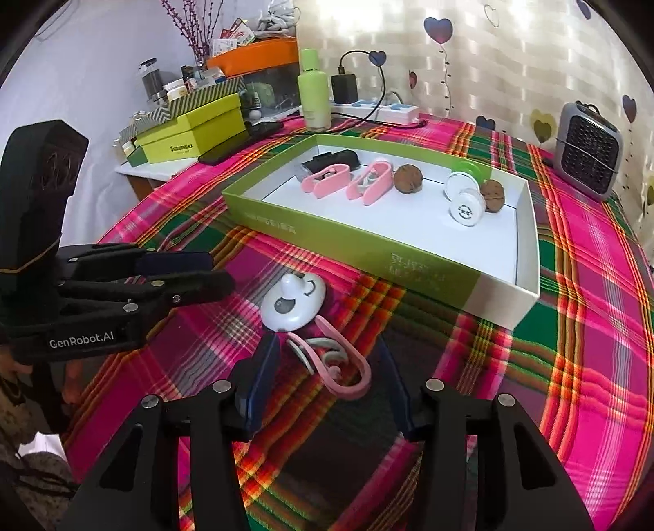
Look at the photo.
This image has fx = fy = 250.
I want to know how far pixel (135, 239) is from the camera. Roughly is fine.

25 centimetres

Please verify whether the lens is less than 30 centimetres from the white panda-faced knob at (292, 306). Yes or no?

yes

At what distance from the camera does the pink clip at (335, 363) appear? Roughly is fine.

12 centimetres

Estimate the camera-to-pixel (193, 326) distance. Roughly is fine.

15 centimetres

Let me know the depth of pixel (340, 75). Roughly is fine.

38 centimetres

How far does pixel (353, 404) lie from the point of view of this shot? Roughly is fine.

11 centimetres

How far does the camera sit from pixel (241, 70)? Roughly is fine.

45 centimetres

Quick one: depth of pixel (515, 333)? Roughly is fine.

12 centimetres

